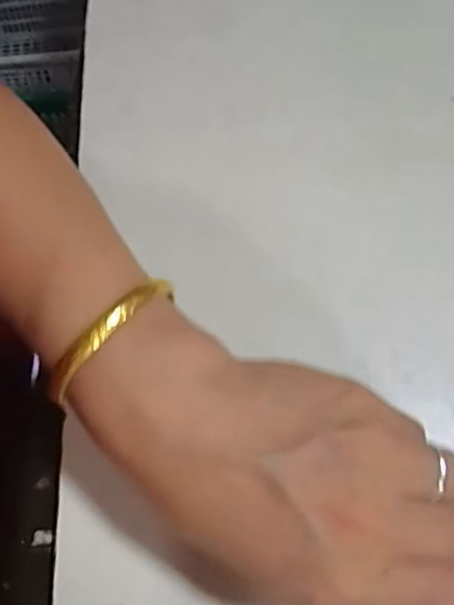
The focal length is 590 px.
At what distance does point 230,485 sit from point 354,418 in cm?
4.8

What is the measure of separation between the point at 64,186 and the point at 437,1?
0.33 metres

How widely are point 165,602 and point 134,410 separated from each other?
98mm

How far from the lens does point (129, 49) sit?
38.0 centimetres

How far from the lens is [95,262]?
231 millimetres

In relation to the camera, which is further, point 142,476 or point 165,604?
point 165,604

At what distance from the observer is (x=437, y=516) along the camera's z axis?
21.5 cm

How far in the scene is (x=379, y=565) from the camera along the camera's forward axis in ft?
0.64

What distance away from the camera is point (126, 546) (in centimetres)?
26.0

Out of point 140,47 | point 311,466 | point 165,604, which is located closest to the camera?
point 311,466

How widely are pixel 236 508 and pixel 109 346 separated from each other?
6.9cm

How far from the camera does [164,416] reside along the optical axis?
0.20 metres

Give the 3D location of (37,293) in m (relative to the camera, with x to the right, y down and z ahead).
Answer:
(-0.072, -0.004, 0.224)

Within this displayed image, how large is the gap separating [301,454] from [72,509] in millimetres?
119

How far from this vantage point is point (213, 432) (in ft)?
0.66

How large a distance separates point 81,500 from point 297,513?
4.49 inches

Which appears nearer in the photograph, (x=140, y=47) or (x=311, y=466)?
(x=311, y=466)

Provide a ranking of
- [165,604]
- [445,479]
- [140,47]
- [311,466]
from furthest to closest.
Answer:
1. [140,47]
2. [165,604]
3. [445,479]
4. [311,466]

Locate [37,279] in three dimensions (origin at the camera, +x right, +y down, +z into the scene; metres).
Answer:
(-0.072, -0.009, 0.226)

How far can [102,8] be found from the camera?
40.0 cm

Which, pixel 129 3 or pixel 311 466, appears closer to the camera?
pixel 311 466

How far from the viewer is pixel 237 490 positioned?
7.85 inches

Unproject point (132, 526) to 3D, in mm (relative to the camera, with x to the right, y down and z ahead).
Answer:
(-42, 97, 268)
